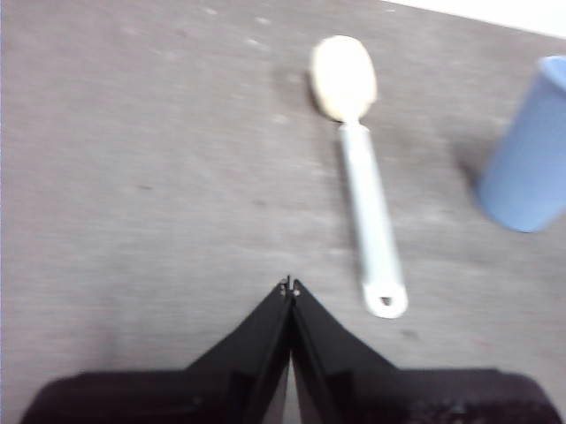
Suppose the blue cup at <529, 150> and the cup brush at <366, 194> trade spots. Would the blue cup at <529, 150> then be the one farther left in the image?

Yes.

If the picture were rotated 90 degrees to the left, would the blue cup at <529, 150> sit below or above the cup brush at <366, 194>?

Above.

